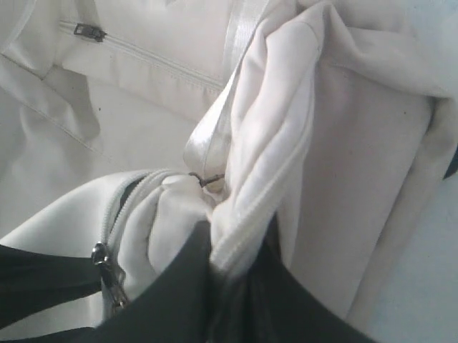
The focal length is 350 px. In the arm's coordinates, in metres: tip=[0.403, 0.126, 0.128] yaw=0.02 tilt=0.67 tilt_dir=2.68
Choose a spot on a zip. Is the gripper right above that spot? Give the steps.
Zip: at (72, 28)
Going straight down, the gripper lands at: (317, 207)
Offset right in the image ≈ -0.241 m
Offset up in the image ≈ 0.131 m
Image right, in the arm's axes = (cos(yaw), sin(yaw)) = (cos(0.02), sin(0.02)) = (1.000, 0.020)
Image up, in the arm's axes = (-sin(yaw), cos(yaw)) = (-0.020, 1.000)
Move = offset right · image right + offset up · image up = -0.241 · (1.000, 0.020) + 0.131 · (-0.020, 1.000) = (-0.244, 0.126) m
Target = tip + move = (0.403, 0.126) + (-0.244, 0.126) = (0.159, 0.252) m
Length of the move = √((-0.244)² + 0.126²) = 0.275 m
Lined up (within 0.02 m)? 0.275 ≥ 0.02, so no
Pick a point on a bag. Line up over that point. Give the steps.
Bag: at (326, 132)
Going straight down, the gripper lands at: (317, 207)
Offset right in the image ≈ 0.004 m
Offset up in the image ≈ 0.041 m
Image right, in the arm's axes = (cos(yaw), sin(yaw)) = (cos(0.02), sin(0.02)) = (1.000, 0.020)
Image up, in the arm's axes = (-sin(yaw), cos(yaw)) = (-0.020, 1.000)
Move = offset right · image right + offset up · image up = 0.004 · (1.000, 0.020) + 0.041 · (-0.020, 1.000) = (0.003, 0.041) m
Target = tip + move = (0.403, 0.126) + (0.003, 0.041) = (0.406, 0.167) m
Length of the move = √(0.003² + 0.041²) = 0.041 m
Lined up before moving (within 0.02 m)? 0.041 ≥ 0.02, so no
